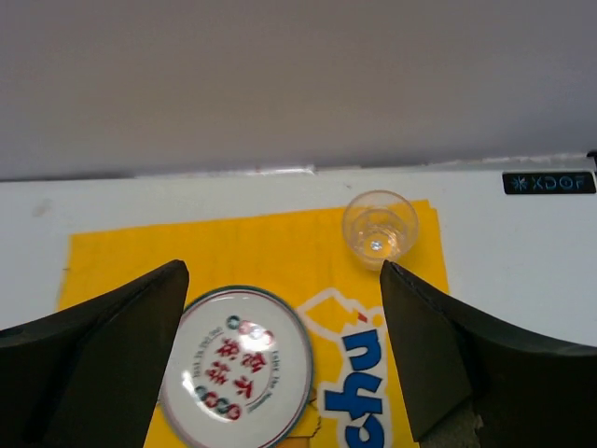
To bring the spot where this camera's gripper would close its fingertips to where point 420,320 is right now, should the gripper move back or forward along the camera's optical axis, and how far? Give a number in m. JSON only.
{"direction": "back", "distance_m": 0.045}

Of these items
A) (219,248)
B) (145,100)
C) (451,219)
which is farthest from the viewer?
(219,248)

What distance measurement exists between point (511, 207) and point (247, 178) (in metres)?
0.369

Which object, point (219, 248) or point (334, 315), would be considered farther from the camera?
point (219, 248)

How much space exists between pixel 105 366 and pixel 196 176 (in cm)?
51.4

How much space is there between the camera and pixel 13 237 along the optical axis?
1.941 ft

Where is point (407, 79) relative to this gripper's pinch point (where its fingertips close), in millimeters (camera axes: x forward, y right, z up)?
(235, 121, 175)

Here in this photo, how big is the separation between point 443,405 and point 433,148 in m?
0.466

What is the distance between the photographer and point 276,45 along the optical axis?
348mm

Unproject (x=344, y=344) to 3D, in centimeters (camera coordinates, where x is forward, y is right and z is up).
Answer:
(44.7, 5.6, -14.1)

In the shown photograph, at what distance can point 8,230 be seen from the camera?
1.965 feet

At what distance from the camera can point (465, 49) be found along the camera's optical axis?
1.128 ft

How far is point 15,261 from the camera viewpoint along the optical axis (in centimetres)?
57.4

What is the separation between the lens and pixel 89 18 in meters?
0.325

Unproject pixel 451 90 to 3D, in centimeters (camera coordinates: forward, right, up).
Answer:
(39.5, 16.7, 15.2)

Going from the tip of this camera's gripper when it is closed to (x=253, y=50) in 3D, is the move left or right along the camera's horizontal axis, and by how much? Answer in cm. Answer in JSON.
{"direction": "left", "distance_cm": 3.8}

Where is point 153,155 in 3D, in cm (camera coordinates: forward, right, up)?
(54.7, -21.8, 11.1)

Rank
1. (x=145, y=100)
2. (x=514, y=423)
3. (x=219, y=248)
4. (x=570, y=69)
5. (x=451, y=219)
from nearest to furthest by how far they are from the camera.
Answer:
(x=514, y=423), (x=570, y=69), (x=145, y=100), (x=451, y=219), (x=219, y=248)

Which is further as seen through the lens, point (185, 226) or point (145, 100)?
point (185, 226)

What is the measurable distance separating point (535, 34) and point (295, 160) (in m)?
0.317

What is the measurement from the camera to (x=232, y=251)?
51.6 centimetres

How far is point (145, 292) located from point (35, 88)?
1.442 ft

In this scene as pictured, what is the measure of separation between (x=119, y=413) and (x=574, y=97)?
50.3 cm

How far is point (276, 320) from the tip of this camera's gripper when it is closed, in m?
0.330

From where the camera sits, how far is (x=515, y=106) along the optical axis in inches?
16.41

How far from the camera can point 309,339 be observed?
1.447ft

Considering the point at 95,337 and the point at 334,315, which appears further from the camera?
the point at 334,315
